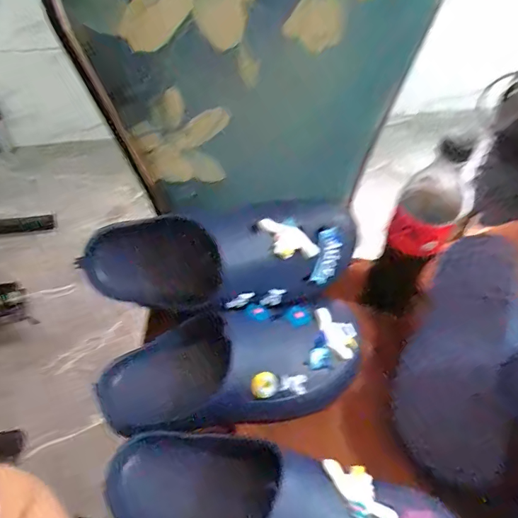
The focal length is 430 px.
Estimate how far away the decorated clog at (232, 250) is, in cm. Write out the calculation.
Edges: (77, 265), (356, 231)
Real span ≈ 30.0 cm
Apparent span = sqrt((356 - 77)^2 + (265 - 231)^2) = 281 px
Distance from the camera = focal length * real span / apparent span = 430 * 30.0 / 281 = 45.9 cm
